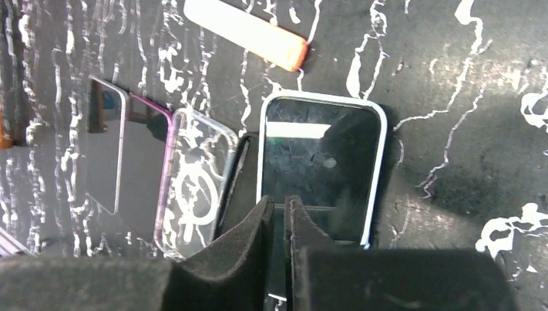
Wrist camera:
How far into the scene is the spot at pixel (345,147), counting from the camera? Use mm. Approximately 212 millimetres
Quick check: how far is the spot at pixel (345,147) from the spot at pixel (193,211)? Use mm. Approximately 173 millimetres
Depth check: which is nearer the camera, the spot at pixel (193,211) or the spot at pixel (415,116)? The spot at pixel (415,116)
